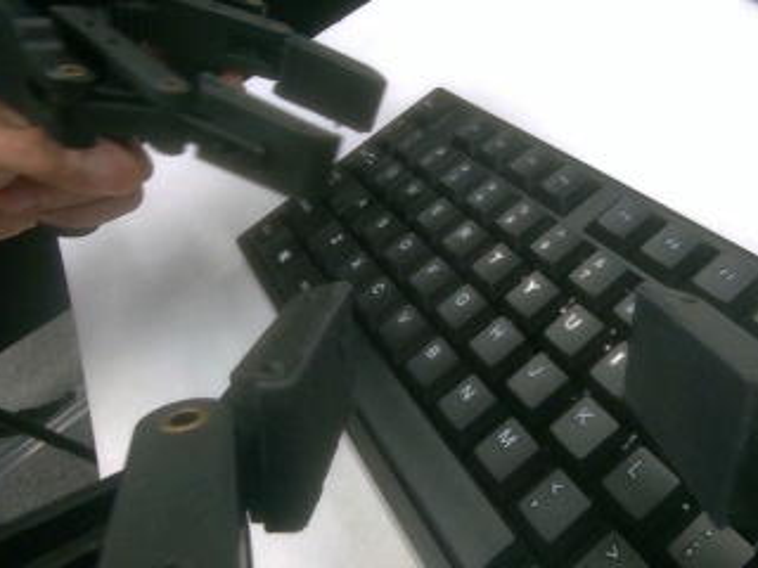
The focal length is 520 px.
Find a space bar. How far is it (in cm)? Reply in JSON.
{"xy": [474, 538], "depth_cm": 13.0}
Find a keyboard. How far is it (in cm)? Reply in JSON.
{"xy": [498, 249], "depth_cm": 18.1}
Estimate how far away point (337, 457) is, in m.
0.18
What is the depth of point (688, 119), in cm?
22.1
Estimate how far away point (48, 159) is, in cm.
17.2
